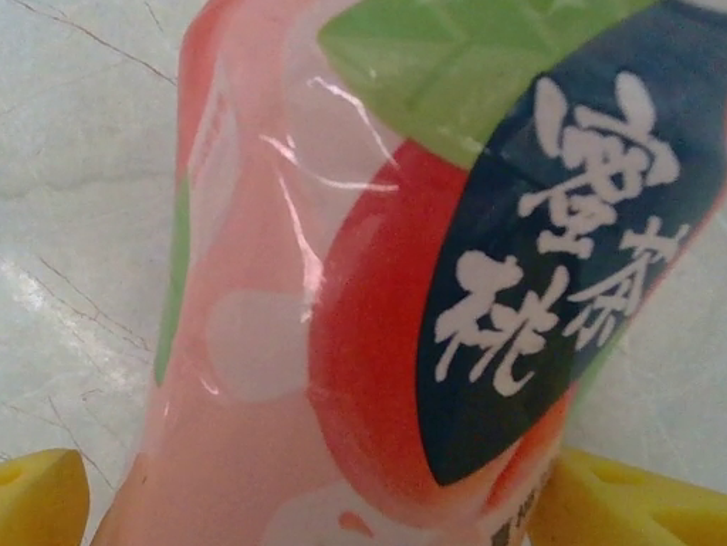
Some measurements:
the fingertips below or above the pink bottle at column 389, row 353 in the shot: below
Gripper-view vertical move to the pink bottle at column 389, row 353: up
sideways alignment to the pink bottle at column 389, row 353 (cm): right by 0.8
